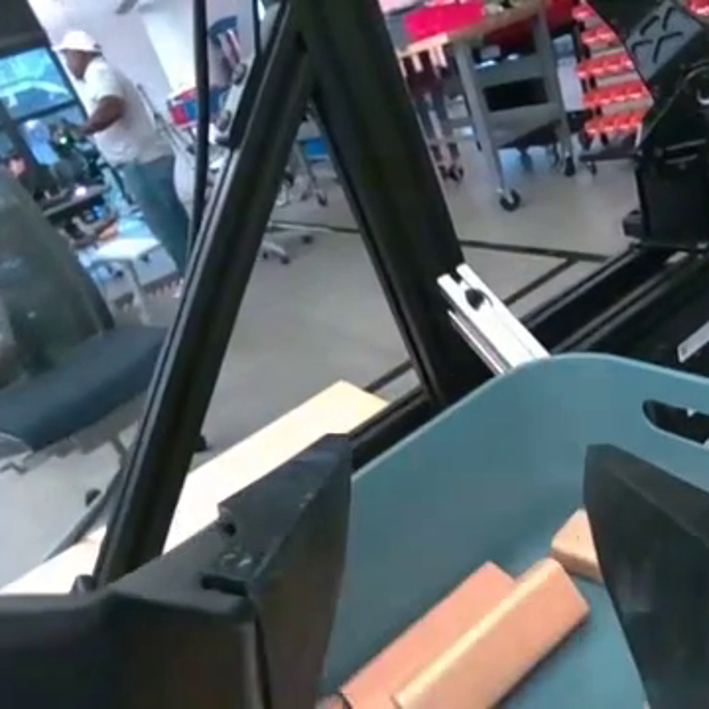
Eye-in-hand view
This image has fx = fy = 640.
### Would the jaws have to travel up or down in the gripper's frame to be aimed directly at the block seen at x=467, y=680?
Shift down.

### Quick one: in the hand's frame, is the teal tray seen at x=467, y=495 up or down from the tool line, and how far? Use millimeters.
Move the gripper 85 millimeters down.

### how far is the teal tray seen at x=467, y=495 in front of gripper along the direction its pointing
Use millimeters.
Approx. 130 millimeters.

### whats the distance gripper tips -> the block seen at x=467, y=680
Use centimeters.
The gap is 15 centimeters.

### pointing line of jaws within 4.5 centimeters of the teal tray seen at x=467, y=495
No.

